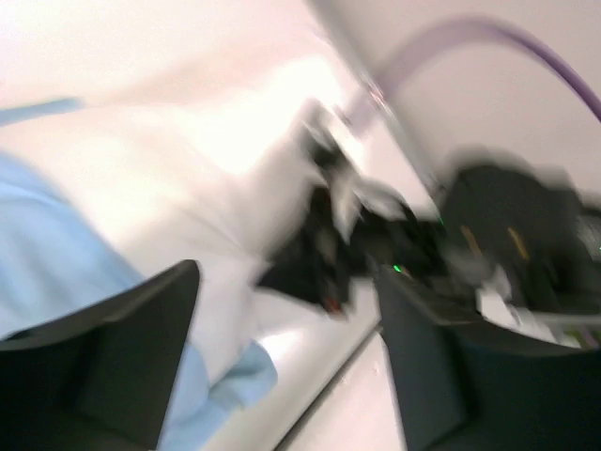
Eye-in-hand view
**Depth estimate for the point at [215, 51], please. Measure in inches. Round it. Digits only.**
22

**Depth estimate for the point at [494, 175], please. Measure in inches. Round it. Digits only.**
8

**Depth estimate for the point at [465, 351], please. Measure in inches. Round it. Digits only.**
3

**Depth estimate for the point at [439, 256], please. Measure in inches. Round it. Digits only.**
10

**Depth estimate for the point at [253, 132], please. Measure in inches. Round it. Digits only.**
22

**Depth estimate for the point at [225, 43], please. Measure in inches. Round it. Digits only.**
22

